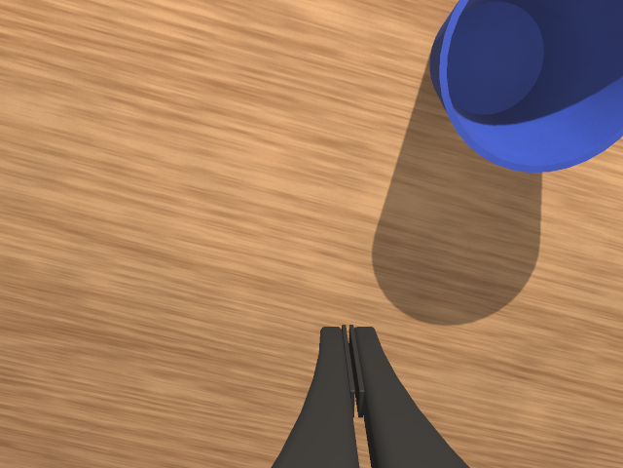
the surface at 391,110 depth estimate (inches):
11
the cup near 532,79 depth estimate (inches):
11
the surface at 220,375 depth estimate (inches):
13
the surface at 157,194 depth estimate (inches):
12
